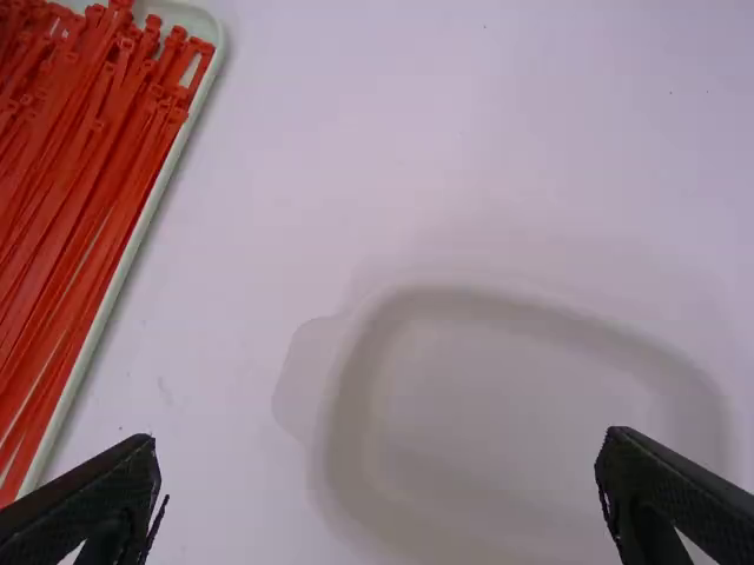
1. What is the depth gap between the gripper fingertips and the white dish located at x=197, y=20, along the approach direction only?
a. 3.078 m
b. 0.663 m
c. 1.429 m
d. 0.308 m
d
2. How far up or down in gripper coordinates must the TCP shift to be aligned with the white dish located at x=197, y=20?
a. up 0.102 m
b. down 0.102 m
a
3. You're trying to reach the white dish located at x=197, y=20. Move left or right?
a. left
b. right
a
